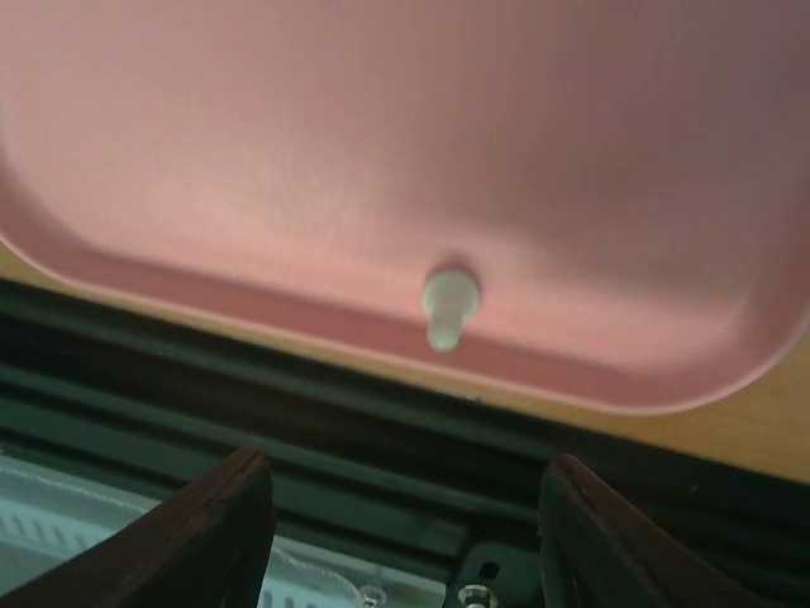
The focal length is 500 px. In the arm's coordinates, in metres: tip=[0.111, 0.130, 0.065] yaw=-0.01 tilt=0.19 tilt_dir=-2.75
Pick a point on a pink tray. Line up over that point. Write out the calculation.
Pink tray: at (271, 165)
Where the gripper would land: (442, 343)
Offset right in the picture: about -0.047 m
Offset up in the picture: about 0.044 m
Picture right, in the arm's axes = (cos(yaw), sin(yaw)) = (cos(-0.01), sin(-0.01)) = (1.000, -0.010)
Picture up, in the arm's axes = (-sin(yaw), cos(yaw)) = (0.010, 1.000)
Move = offset right * picture right + offset up * picture up = -0.047 * (1.000, -0.010) + 0.044 * (0.010, 1.000) = (-0.047, 0.044) m
New position = tip + move = (0.111, 0.130) + (-0.047, 0.044) = (0.064, 0.174) m
Distance to move = sqrt((-0.047)^2 + 0.044^2) = 0.064 m
Lined up before the move (within 0.02 m)? 0.064 >= 0.02, so no
